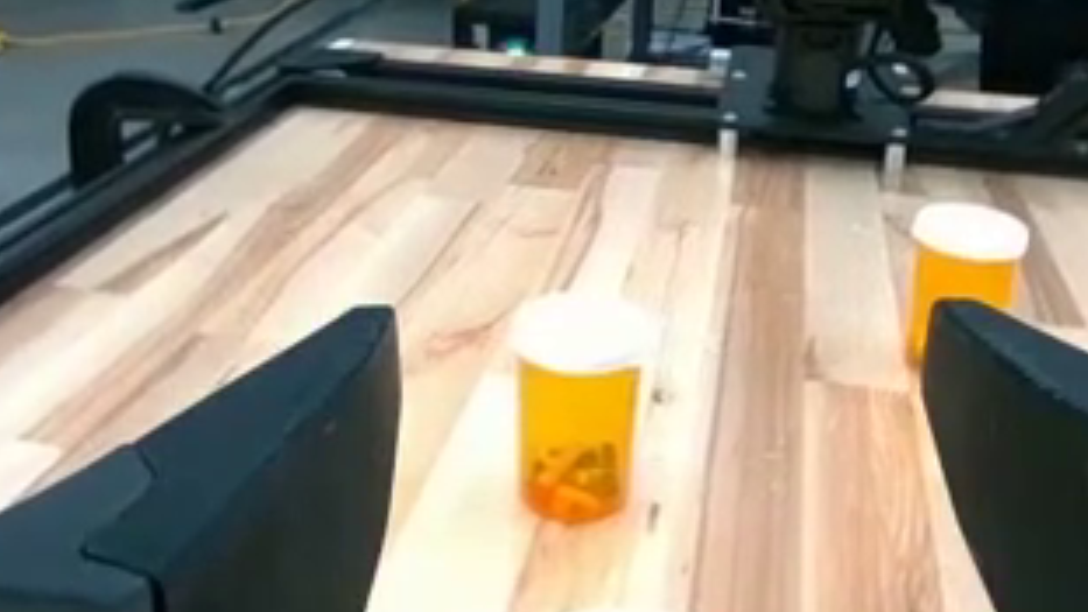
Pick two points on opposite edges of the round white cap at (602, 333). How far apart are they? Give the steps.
Physical size ≈ 4.9 cm
Edges: (512, 333), (659, 333)
Size in the image = 659 − 512 = 147 px
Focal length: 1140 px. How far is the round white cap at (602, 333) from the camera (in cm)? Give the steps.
Depth = focal length × physical size / size in the image = 1140 × 4.9 / 147 = 38.0 cm
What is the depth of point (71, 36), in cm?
365.6
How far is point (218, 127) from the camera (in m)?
0.72
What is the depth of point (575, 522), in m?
0.39
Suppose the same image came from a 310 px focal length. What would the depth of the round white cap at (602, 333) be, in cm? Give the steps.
Depth = focal length × physical size / size in the image = 310 × 4.9 / 147 = 10.3 cm
